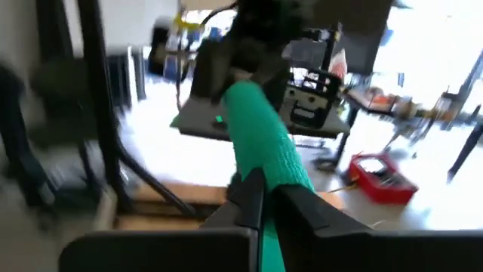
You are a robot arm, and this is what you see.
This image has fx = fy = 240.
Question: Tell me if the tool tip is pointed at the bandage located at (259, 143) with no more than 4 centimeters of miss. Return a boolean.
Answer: True

